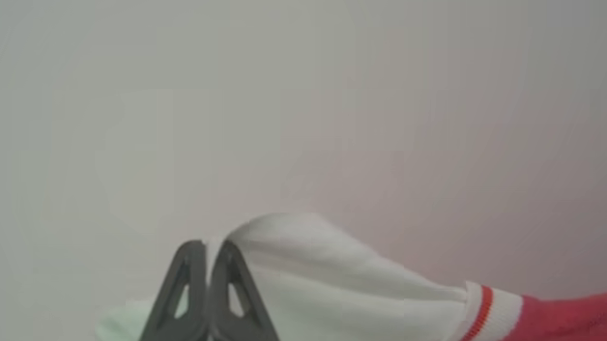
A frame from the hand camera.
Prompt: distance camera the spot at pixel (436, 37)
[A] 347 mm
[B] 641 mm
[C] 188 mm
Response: [A] 347 mm

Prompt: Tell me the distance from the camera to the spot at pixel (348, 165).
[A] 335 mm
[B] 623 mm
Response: [A] 335 mm

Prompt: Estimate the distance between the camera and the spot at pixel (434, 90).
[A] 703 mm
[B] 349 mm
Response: [B] 349 mm

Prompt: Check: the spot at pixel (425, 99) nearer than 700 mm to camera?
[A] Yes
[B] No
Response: [A] Yes

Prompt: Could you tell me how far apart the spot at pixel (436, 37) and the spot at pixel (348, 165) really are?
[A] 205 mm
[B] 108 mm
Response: [B] 108 mm

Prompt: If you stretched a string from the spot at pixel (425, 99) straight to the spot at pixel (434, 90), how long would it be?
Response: 9 mm

